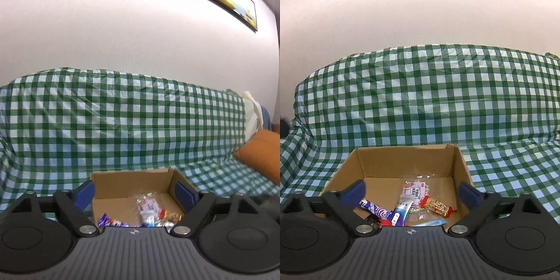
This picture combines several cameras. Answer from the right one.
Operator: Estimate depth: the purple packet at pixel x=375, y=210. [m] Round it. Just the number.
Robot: 0.32
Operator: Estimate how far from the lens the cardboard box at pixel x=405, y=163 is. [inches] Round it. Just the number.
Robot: 17
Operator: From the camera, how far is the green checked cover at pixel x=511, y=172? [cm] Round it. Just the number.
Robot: 48
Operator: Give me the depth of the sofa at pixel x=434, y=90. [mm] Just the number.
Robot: 612
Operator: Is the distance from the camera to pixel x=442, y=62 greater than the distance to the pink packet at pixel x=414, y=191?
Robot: yes
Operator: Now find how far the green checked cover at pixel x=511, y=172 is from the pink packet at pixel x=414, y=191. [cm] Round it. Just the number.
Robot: 34
